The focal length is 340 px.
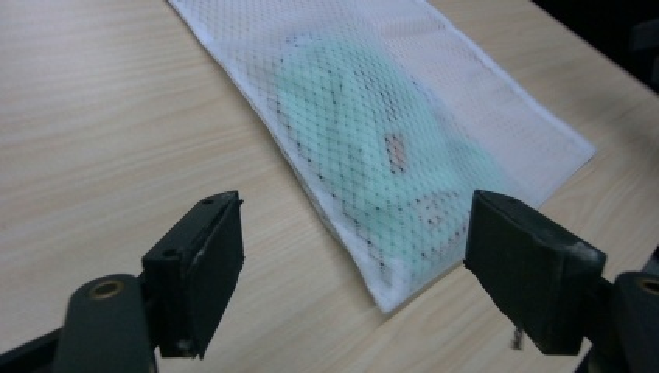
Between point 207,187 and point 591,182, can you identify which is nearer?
point 207,187

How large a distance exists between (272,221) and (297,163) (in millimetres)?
42

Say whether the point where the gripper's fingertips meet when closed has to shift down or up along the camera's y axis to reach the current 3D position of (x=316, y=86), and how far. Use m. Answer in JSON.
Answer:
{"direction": "up", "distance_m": 0.080}

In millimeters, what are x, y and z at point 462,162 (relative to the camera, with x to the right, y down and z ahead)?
(106, -19, 269)

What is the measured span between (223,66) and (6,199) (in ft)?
0.470

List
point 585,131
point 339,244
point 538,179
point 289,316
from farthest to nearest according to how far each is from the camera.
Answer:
point 585,131, point 538,179, point 339,244, point 289,316

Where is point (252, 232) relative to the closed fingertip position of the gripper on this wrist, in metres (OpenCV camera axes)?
(-0.052, 0.017, 0.071)

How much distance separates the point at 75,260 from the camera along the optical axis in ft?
0.498

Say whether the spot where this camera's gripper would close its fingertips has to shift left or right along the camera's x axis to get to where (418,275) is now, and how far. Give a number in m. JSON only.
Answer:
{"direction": "right", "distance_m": 0.042}

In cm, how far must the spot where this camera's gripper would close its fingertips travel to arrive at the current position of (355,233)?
8.9

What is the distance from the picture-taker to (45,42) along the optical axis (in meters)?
0.220

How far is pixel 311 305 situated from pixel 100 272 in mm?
99

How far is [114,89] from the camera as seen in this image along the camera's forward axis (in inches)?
8.33

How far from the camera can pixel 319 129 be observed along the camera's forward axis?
0.230m

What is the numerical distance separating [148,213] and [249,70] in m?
0.118

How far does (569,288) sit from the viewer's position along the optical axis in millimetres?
66

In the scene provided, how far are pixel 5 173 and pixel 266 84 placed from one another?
5.80 inches

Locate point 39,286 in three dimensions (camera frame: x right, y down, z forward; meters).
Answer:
(-0.124, 0.043, 0.143)

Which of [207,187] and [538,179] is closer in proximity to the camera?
[207,187]

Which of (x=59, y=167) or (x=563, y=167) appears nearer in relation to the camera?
(x=59, y=167)

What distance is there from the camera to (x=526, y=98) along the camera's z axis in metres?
0.370

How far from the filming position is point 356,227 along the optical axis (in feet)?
0.659

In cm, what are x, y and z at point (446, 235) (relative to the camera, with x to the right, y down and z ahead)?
(7.5, 3.1, 21.7)

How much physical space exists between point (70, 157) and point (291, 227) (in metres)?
0.124

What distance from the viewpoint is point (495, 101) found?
1.125 feet

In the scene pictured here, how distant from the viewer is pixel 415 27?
0.385m

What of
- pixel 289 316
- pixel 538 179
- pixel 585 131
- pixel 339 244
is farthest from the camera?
pixel 585 131
